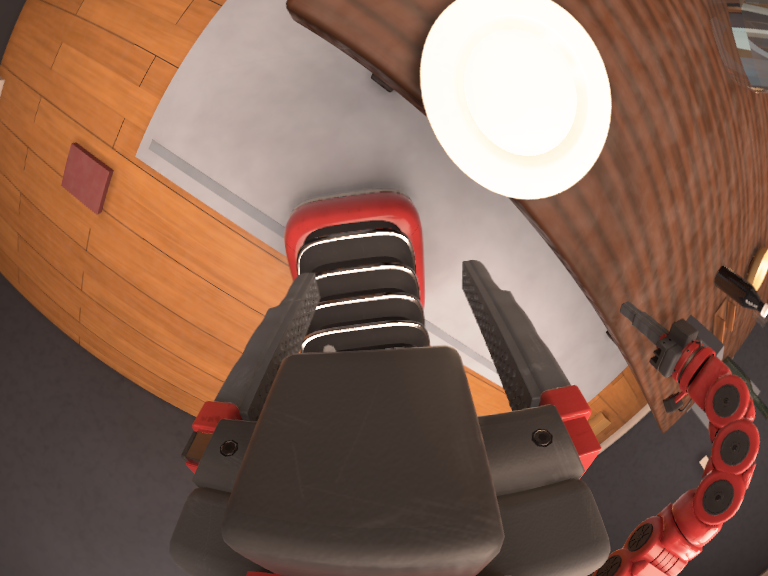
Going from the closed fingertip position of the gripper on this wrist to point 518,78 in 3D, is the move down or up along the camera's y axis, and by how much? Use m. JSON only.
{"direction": "up", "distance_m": 0.232}

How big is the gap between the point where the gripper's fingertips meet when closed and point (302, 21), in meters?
0.309

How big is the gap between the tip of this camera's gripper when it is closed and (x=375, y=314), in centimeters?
61.2

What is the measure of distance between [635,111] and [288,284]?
124.4 centimetres

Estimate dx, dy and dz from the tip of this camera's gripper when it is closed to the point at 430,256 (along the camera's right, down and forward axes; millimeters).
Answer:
(185, -123, 1052)

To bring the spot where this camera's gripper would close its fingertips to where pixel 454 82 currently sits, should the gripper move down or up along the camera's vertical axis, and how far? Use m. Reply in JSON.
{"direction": "up", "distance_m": 0.205}

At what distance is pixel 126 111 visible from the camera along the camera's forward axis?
75.7cm

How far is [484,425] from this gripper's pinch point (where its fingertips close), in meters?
0.117

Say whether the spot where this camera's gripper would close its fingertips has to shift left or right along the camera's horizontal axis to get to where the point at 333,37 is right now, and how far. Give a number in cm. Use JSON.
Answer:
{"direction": "left", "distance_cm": 5.6}

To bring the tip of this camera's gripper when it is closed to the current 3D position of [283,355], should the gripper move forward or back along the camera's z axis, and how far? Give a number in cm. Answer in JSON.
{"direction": "back", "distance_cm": 5.6}

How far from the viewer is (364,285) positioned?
819 mm

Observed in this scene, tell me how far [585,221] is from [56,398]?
232.7 centimetres

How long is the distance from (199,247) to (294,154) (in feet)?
1.829

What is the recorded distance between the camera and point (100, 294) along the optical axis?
3.673 ft

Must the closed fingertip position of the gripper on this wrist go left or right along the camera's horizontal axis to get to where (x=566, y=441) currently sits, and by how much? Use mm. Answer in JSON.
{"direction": "right", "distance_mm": 34}

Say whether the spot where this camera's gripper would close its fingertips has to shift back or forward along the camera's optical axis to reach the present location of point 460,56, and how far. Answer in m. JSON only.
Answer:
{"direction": "forward", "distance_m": 0.076}

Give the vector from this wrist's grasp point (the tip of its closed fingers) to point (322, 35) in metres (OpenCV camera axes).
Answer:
(-0.071, -0.277, 0.086)

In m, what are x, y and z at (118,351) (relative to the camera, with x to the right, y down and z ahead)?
(-1.580, 0.378, 1.307)

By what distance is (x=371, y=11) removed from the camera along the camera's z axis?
222 mm

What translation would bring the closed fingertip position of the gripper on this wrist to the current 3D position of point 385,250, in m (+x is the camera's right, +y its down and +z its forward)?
(0.001, -0.101, 0.688)
